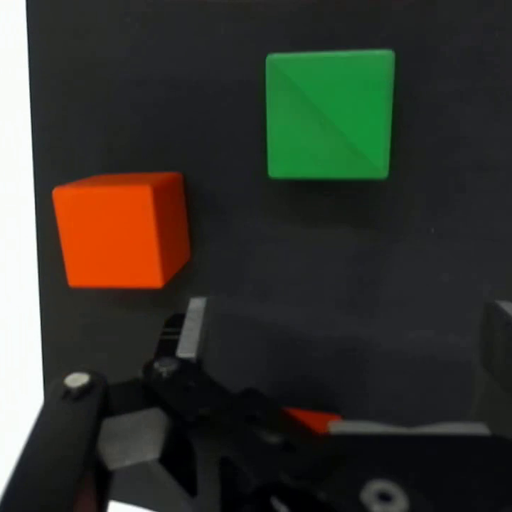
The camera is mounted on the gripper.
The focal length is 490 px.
Query: How wide is the green cube near x=330, y=114, so I know how far to open the claw? In inches, please.
Result: About 1.9 inches.
Query: what is distance of the orange-red cube near x=120, y=231 to the camera
In inches, please.
Result: About 8.8 inches.
Query: Not the pixel distance, the real one: how far is the green cube near x=330, y=114 from the flat black mat near x=447, y=242? In inches, please.
Result: About 4.0 inches.
Query: How far back from the lens is the green cube near x=330, y=114? In inches, please.
Result: About 7.6 inches.
